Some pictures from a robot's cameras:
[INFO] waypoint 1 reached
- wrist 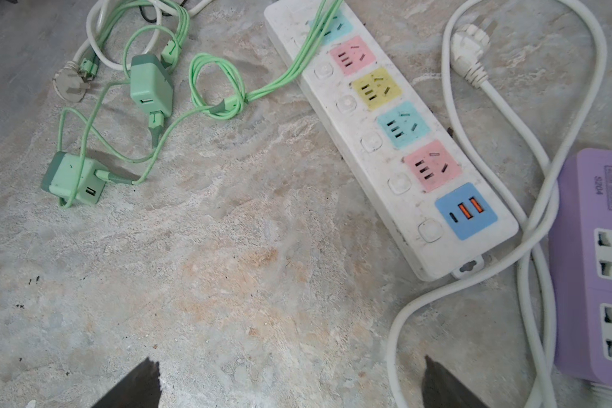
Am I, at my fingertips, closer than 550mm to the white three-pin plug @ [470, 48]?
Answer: yes
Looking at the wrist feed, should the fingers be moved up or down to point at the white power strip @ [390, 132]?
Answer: up
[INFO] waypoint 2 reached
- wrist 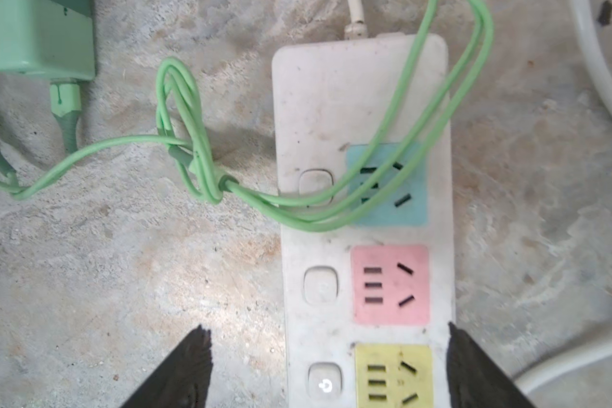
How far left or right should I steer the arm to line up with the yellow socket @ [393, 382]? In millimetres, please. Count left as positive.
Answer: -33
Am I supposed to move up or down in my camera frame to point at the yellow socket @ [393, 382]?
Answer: down
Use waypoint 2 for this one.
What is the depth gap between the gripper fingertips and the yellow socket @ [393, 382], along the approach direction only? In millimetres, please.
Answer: 29
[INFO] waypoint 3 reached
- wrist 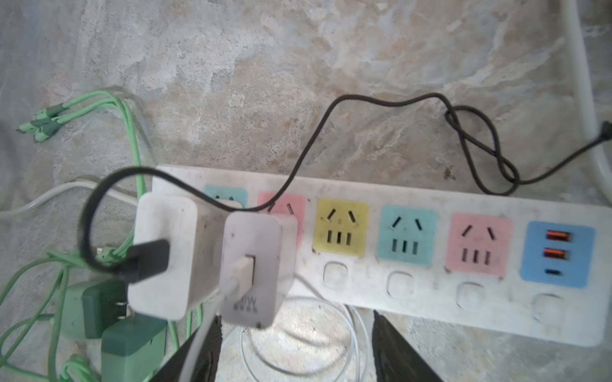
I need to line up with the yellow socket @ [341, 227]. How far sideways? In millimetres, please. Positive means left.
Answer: -33
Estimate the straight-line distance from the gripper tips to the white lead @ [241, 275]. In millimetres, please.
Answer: 31
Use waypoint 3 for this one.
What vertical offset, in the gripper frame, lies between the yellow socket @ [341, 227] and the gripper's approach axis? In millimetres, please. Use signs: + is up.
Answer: 9
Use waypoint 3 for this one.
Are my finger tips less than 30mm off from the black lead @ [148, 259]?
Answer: no
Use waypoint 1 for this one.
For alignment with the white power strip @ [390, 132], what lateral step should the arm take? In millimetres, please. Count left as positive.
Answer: -93
